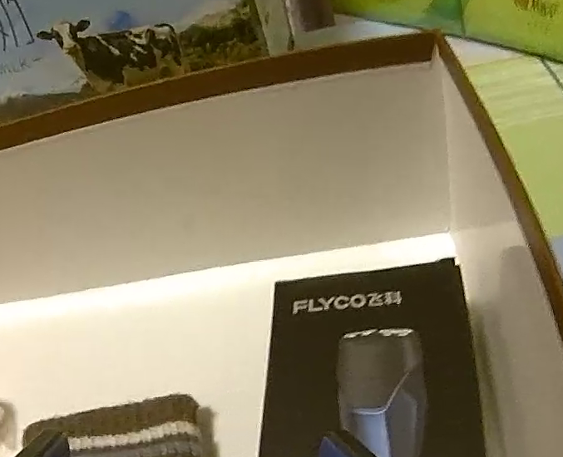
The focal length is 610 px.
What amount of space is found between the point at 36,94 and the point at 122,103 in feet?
0.58

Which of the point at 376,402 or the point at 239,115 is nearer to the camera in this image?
the point at 376,402

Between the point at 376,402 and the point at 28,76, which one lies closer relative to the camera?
the point at 376,402

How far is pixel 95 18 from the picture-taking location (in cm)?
36.2

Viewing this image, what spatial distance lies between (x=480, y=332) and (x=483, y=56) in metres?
0.26

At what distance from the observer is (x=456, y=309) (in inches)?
9.13

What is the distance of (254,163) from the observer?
0.28 meters

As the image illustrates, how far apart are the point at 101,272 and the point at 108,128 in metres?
0.10

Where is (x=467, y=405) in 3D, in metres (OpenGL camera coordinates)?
(0.066, -0.059, -0.202)

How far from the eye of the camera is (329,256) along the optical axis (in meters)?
0.32

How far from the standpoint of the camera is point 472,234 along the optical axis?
0.25m

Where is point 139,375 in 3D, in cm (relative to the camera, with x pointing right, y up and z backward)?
(-6.9, -7.2, -29.3)

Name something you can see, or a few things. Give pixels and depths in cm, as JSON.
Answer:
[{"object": "black FLYCO shaver box", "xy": [363, 400], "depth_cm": 21.1}, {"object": "blue milk carton", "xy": [64, 2], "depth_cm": 35.4}]

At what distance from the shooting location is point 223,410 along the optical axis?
10.65 inches

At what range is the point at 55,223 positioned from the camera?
0.31 m

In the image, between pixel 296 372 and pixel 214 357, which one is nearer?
pixel 296 372

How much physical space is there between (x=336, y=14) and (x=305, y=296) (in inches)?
13.61

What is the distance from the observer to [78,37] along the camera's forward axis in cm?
37.2
